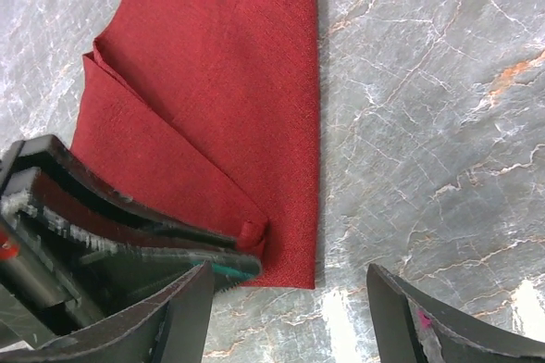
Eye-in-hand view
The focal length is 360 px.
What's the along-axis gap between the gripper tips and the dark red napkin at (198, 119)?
15.9 centimeters.
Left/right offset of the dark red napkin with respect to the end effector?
Left 7.0 centimeters.
